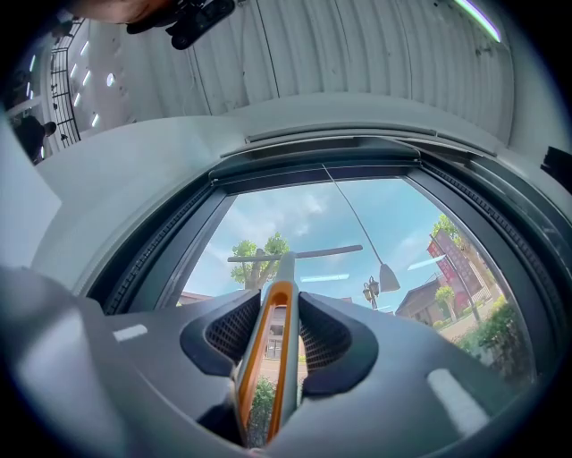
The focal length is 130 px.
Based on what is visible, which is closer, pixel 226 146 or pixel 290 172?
pixel 290 172

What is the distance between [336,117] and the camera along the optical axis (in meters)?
0.878

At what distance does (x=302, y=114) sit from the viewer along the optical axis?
90.7cm

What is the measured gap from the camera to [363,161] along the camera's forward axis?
15.20 inches

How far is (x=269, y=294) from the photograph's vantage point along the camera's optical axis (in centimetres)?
9.9

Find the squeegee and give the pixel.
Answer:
(286, 267)

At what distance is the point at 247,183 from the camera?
46.4 cm

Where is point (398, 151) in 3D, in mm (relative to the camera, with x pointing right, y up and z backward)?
(419, 269, -368)

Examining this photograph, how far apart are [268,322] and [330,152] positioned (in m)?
0.478

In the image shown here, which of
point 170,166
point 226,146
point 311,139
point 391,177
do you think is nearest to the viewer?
point 170,166

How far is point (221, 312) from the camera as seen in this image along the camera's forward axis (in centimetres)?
5.8

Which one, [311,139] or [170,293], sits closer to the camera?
[170,293]

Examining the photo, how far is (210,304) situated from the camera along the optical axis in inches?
2.50

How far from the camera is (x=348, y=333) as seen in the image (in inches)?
1.82

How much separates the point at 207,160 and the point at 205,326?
66.3 cm

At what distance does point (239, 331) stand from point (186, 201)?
0.414m

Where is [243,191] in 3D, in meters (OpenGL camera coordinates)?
(-0.155, 0.131, -0.509)

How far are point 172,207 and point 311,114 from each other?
45.77 inches
